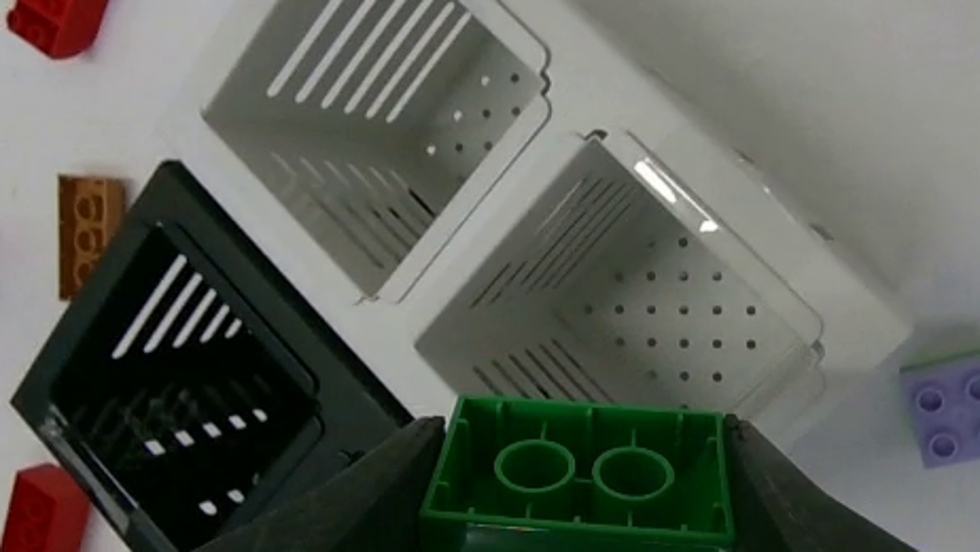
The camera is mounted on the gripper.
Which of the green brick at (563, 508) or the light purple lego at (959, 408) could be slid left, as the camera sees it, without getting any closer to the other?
the green brick

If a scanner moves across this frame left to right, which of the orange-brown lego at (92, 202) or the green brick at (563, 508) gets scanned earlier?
the orange-brown lego

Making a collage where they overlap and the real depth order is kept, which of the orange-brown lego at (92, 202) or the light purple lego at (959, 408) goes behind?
the orange-brown lego

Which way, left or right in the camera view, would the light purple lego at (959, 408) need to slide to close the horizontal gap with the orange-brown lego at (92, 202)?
left

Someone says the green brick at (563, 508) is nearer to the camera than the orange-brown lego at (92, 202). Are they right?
yes

